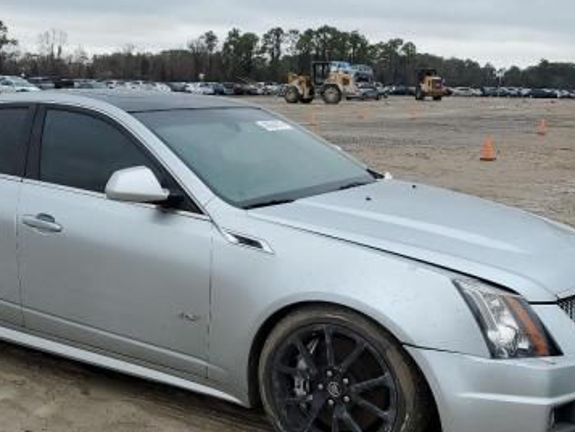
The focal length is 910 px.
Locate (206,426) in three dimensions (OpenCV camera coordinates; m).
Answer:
(-0.38, 0.98, 4.17)

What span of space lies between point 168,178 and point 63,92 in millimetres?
1134

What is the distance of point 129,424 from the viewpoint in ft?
13.6

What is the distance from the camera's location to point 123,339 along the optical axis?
425cm

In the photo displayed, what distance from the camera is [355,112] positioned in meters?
44.5

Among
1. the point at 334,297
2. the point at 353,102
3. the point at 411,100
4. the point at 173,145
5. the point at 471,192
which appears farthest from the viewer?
the point at 411,100

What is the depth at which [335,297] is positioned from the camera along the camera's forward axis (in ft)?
11.9

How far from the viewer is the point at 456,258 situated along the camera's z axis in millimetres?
3609

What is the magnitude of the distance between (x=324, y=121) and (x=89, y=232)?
29.1 meters

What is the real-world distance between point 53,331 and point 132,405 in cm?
57

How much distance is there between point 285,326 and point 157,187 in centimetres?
89

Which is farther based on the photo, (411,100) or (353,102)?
(411,100)

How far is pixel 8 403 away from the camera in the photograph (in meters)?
4.37

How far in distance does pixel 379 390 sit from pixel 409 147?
1727cm

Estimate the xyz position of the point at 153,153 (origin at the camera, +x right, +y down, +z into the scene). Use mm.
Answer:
(-638, -295, 4325)

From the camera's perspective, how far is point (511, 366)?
11.0ft

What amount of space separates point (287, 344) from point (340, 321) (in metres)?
0.28

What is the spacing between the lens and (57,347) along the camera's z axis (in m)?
4.56

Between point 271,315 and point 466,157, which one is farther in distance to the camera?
point 466,157

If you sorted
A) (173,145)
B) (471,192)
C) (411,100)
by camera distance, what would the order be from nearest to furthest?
(173,145) → (471,192) → (411,100)

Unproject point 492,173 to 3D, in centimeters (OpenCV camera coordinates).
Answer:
(336, -69, 1517)

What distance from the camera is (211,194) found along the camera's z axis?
4137 millimetres

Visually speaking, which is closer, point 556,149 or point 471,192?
point 471,192
